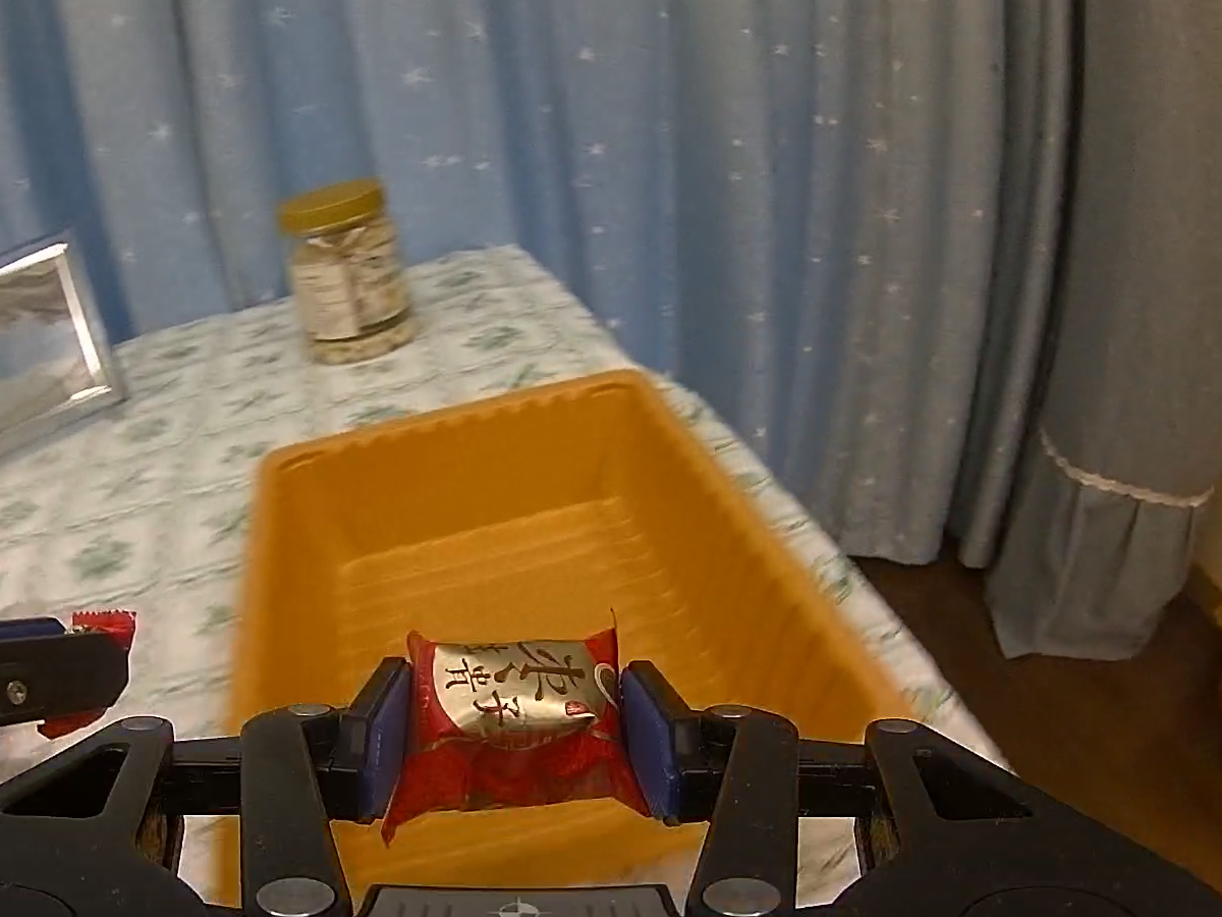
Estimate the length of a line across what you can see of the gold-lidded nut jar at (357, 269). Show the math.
Actual size ≈ 9.3 cm
Edge pixels: (291, 284), (399, 261)
Apparent size = √((399 - 291)² + (284 - 261)²) = 110 px
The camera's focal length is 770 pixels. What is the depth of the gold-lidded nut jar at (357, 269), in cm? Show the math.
Depth = focal length · actual size / apparent size = 770 · 9.3 / 110 = 65.1 cm
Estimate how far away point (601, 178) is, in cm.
92.9
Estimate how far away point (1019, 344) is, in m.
1.062
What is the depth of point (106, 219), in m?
0.729
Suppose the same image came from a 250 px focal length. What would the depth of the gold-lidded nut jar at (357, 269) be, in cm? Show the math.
Depth = focal length · actual size / apparent size = 250 · 9.3 / 110 = 21.1 cm
